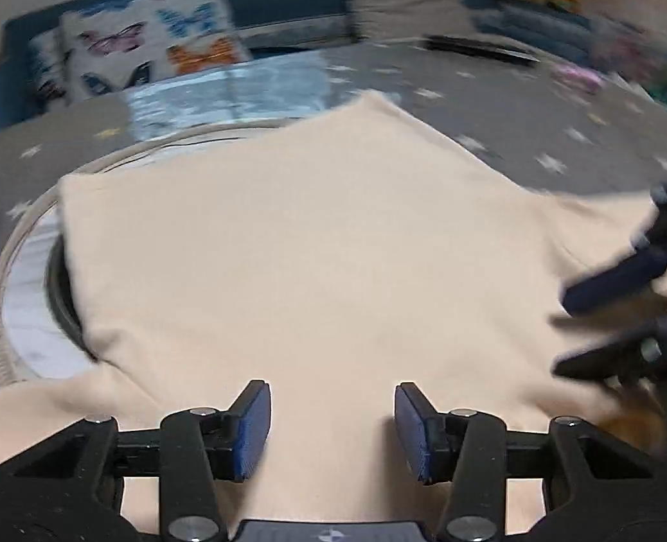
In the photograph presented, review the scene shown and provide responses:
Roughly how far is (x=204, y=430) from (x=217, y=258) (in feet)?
0.540

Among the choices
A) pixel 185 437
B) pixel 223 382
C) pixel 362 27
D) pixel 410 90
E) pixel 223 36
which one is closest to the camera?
pixel 185 437

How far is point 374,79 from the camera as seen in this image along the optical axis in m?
0.497

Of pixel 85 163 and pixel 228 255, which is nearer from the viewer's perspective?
pixel 228 255

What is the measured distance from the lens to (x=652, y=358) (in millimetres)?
140

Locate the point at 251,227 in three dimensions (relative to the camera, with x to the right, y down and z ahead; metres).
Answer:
(-0.048, -0.026, 0.278)

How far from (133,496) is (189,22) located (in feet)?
5.106

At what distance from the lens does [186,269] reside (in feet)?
0.819

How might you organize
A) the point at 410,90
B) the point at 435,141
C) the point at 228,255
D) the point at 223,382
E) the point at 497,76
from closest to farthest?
the point at 223,382 < the point at 228,255 < the point at 435,141 < the point at 410,90 < the point at 497,76

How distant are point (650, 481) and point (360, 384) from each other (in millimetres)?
141

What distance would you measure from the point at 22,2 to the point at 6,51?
232 millimetres

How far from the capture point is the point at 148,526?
143 millimetres

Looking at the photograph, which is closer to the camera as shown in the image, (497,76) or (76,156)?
(76,156)

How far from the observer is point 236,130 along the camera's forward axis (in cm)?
40.0

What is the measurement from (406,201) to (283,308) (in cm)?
11.6

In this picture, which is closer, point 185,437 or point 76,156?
point 185,437

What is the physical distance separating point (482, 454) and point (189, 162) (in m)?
0.314

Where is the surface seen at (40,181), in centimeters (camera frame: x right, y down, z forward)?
(-24.4, -7.5, 34.1)

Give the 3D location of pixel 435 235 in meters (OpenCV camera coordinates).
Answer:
(0.059, -0.021, 0.272)

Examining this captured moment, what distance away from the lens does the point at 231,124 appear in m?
0.403

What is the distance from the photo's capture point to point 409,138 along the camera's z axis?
361mm

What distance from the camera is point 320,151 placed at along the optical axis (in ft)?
1.135

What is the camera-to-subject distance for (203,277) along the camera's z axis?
0.245m
